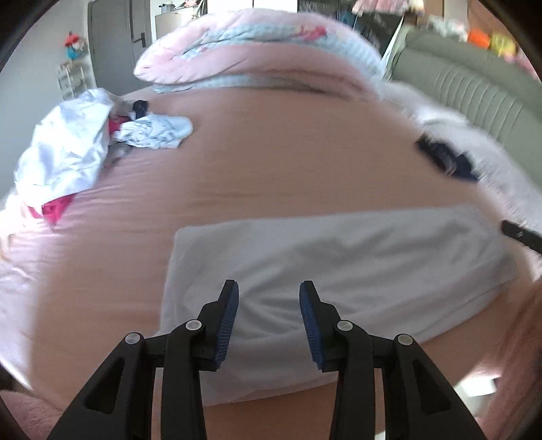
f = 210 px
From where the picture was taken, the spot at pixel (175,91) is about 65.9 cm away.
By my estimate, the spot at pixel (343,119) is 43.6 cm from the camera.
The z-distance from the camera to the spot at pixel (308,102) is 51.6 cm.
Between the spot at pixel (255,337) and the spot at pixel (428,289), the one closer to the camera is the spot at pixel (255,337).
The spot at pixel (240,327) is at a depth of 14.4 cm.
Looking through the camera, the spot at pixel (215,291) is about 16.2 cm away.
